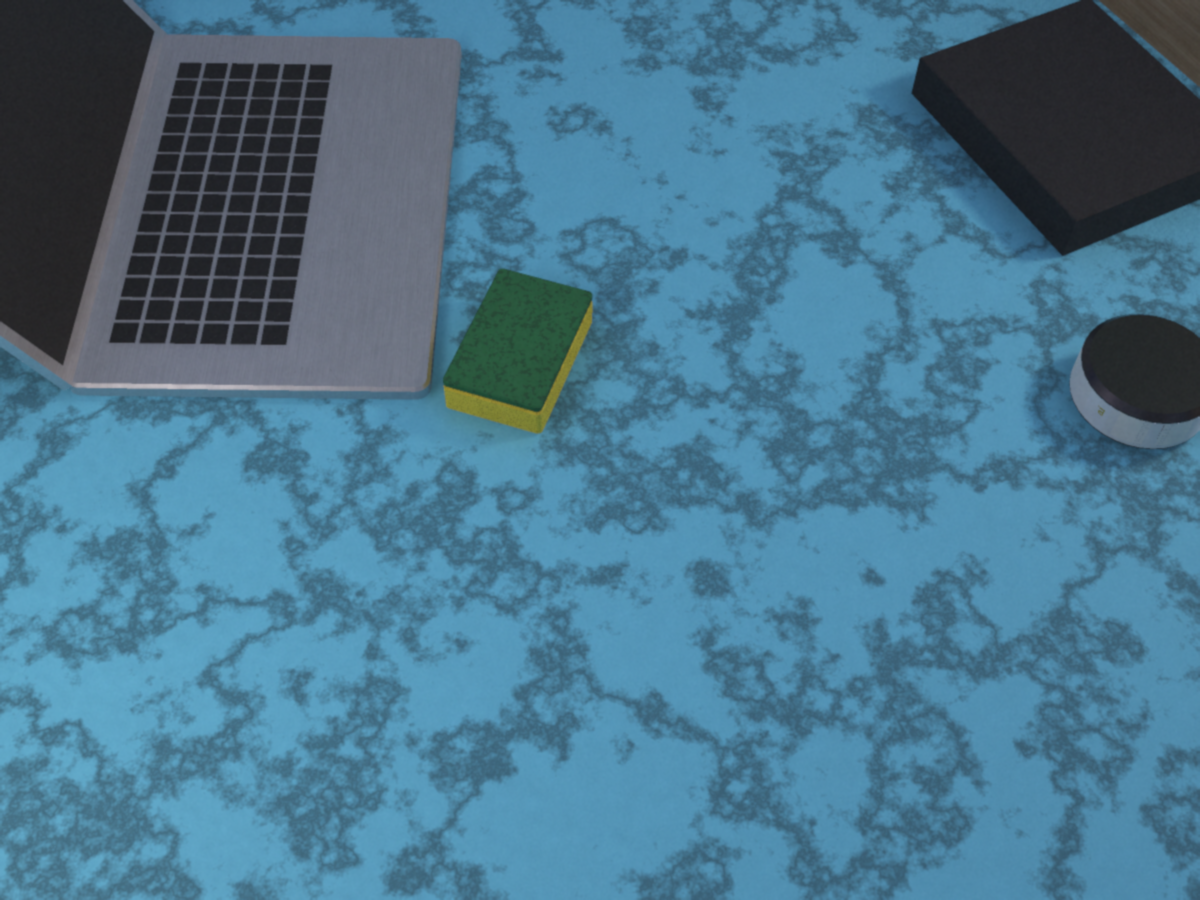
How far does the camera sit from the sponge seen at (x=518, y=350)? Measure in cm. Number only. 91.6
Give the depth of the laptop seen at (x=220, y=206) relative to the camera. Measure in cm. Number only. 100.5
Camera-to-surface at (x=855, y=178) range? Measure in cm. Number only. 104.6
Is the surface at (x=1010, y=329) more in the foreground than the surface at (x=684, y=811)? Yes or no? No
